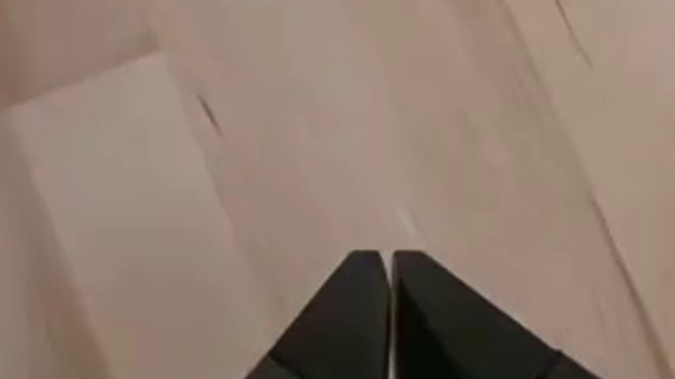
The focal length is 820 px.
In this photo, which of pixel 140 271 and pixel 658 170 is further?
pixel 658 170

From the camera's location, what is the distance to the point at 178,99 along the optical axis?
209 millimetres

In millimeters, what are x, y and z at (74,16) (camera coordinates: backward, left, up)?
(-207, 67, 44)

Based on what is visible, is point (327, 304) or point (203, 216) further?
point (203, 216)

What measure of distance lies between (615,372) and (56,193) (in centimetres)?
15.1

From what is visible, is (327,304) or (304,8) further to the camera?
(304,8)

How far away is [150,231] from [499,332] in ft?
0.452

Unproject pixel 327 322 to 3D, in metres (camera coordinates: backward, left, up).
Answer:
(-0.084, 0.001, -0.013)

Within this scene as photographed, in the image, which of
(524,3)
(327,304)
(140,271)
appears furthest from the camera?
(524,3)

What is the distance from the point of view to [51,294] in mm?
200

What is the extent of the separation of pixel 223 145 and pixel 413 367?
12.8cm

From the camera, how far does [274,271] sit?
209 mm

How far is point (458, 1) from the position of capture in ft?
0.733

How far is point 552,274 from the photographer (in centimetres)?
22.0

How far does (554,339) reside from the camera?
218 millimetres

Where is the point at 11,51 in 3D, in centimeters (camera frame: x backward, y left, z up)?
(-20.4, 8.2, 3.5)

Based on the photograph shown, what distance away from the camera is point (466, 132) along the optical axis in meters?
0.220

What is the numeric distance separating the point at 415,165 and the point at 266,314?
0.179ft

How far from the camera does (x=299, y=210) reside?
21.1 cm

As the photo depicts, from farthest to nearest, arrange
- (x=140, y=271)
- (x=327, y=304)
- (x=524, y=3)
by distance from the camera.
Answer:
(x=524, y=3) → (x=140, y=271) → (x=327, y=304)

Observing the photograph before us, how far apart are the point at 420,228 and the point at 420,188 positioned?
0.011 meters

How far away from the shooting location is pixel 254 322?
0.207 meters

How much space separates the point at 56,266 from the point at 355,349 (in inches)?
5.61
